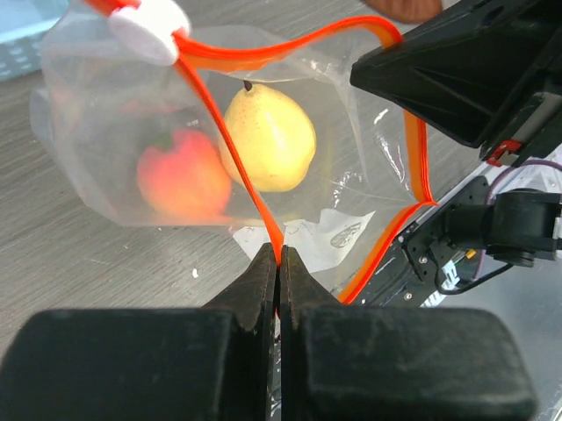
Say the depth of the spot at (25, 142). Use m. 0.287 meters.
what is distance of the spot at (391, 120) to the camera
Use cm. 46.2 centimeters.
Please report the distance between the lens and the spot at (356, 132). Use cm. 42.9 centimeters.
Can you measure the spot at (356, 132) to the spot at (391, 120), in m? 0.068 meters.
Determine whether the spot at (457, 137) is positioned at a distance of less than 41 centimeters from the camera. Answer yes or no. Yes.
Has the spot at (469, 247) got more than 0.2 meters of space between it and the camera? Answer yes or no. Yes.
